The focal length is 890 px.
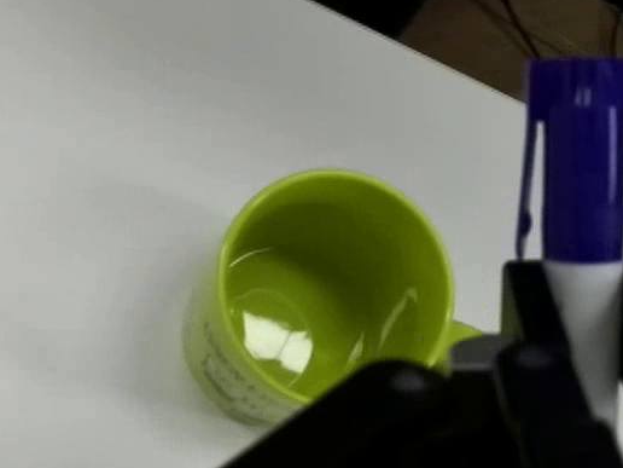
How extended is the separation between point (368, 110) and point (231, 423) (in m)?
0.163

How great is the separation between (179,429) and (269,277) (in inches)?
2.90

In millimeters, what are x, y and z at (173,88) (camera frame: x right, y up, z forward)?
(-61, 66, 412)

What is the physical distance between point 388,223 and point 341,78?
12.2 centimetres

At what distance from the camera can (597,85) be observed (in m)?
0.155

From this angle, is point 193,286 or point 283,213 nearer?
point 283,213

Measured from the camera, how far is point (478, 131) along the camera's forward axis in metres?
0.449

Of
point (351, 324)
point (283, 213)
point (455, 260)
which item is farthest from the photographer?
point (455, 260)

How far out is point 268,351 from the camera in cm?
39.0

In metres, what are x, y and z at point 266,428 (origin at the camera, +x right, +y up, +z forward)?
(-0.018, -0.082, 0.381)

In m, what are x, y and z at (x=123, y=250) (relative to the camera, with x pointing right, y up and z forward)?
(-0.078, -0.007, 0.387)

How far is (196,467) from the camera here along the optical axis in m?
0.372

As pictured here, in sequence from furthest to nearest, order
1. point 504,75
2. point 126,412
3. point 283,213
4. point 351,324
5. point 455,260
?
point 504,75
point 455,260
point 351,324
point 126,412
point 283,213

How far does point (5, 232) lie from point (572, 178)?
27.9 cm

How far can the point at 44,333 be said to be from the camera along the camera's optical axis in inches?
14.61

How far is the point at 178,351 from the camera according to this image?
382 mm

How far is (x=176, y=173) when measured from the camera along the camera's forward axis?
0.402m

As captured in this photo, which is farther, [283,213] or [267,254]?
[267,254]

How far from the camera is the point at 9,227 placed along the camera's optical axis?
1.241 ft

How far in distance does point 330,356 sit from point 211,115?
0.400ft

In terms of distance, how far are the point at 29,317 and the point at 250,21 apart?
169mm

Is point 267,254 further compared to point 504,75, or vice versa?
point 504,75

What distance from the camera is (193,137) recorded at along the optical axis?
0.408 m
